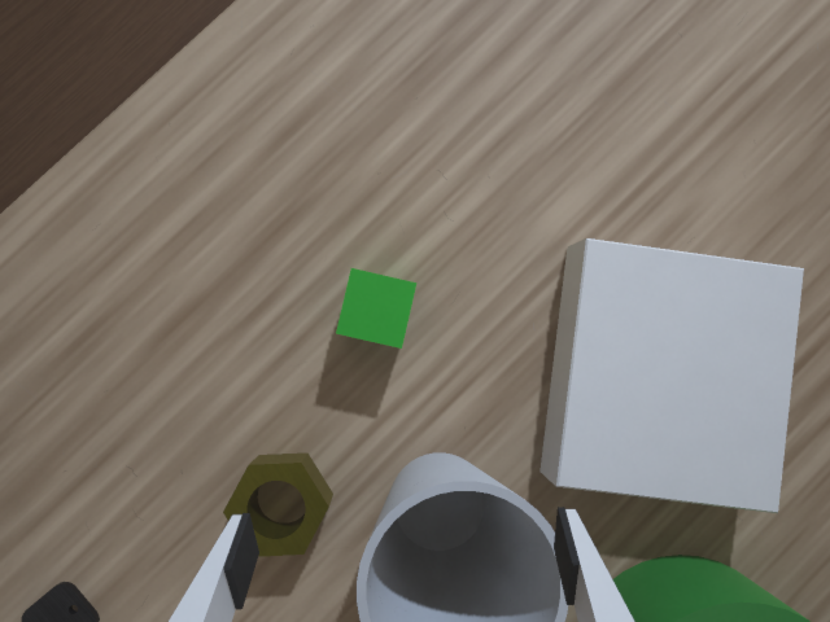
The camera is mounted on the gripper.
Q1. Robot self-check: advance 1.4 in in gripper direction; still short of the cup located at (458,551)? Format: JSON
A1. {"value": true}

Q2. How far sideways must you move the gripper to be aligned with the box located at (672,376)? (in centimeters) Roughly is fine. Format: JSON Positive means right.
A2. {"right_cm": 11}

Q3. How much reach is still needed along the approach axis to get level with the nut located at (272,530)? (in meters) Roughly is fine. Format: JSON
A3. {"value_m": 0.08}

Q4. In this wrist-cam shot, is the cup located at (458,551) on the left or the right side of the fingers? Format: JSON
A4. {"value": "right"}

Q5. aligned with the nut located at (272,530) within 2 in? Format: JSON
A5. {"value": false}

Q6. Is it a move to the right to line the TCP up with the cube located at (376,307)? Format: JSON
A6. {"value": false}

